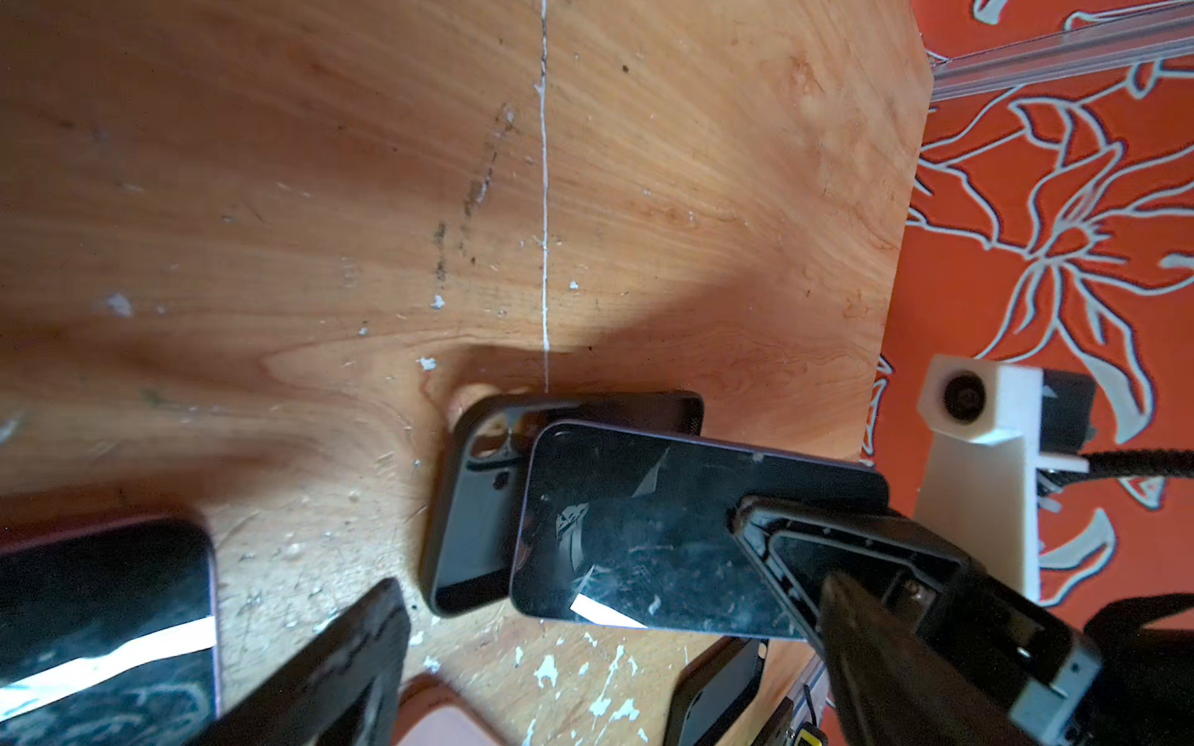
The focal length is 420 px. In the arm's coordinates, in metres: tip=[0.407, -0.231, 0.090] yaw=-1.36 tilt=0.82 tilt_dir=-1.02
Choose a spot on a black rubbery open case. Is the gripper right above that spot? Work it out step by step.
Black rubbery open case: at (474, 523)
Spot straight below the gripper: (460, 491)
Offset right in the picture: about 0.004 m
Offset up in the picture: about -0.013 m
Picture right, in the arm's axes = (cos(yaw), sin(yaw)) = (cos(-1.36), sin(-1.36)) = (0.209, -0.978)
Picture up, in the arm's axes = (-sin(yaw), cos(yaw)) = (0.978, 0.209)
Move = offset right * picture right + offset up * picture up = 0.004 * (0.209, -0.978) + (-0.013) * (0.978, 0.209) = (-0.012, -0.007) m
Goal = tip + move = (0.407, -0.231) + (-0.012, -0.007) = (0.395, -0.238) m
Length of the move = sqrt((-0.012)^2 + (-0.007)^2) = 0.014 m
Lined up (within 0.02 m)? 0.014 < 0.02, so yes
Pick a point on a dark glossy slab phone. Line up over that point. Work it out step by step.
Dark glossy slab phone: at (645, 536)
Spot straight below the gripper: (460, 491)
Offset right in the picture: about 0.052 m
Offset up in the picture: about -0.024 m
Picture right, in the arm's axes = (cos(yaw), sin(yaw)) = (cos(-1.36), sin(-1.36)) = (0.209, -0.978)
Picture up, in the arm's axes = (-sin(yaw), cos(yaw)) = (0.978, 0.209)
Move = offset right * picture right + offset up * picture up = 0.052 * (0.209, -0.978) + (-0.024) * (0.978, 0.209) = (-0.013, -0.056) m
Goal = tip + move = (0.407, -0.231) + (-0.013, -0.056) = (0.394, -0.287) m
Length of the move = sqrt((-0.013)^2 + (-0.056)^2) = 0.057 m
Lined up already (within 0.02 m)? 0.057 >= 0.02, so no
